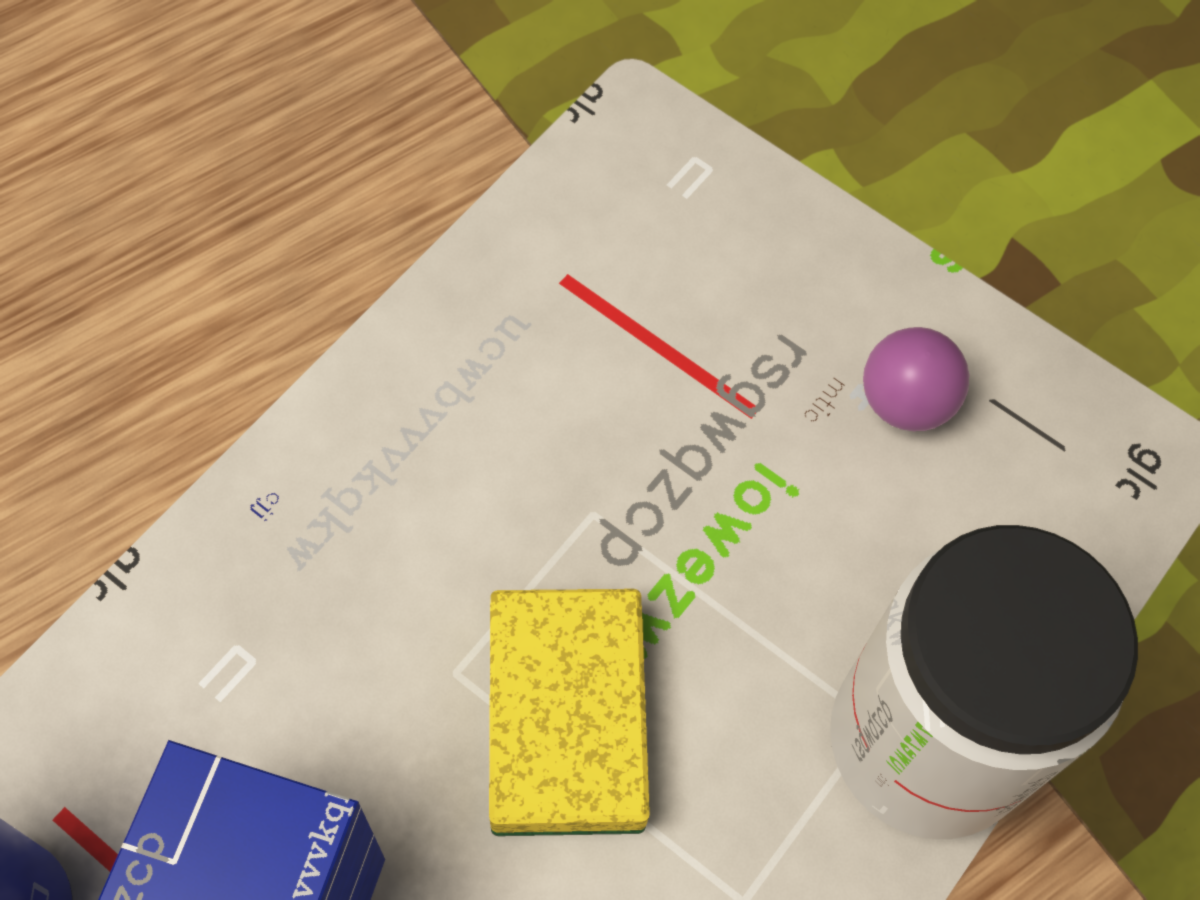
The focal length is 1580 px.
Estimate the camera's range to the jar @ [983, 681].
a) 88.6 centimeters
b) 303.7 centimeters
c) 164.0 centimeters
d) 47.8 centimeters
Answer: d
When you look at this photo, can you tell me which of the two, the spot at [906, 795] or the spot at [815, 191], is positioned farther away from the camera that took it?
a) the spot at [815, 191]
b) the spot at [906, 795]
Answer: a
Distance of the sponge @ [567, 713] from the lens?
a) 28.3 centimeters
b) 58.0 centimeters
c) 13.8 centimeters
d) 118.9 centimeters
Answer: b
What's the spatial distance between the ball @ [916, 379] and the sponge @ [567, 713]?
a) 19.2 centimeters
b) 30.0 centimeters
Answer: a
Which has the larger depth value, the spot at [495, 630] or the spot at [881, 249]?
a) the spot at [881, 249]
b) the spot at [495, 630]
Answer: a
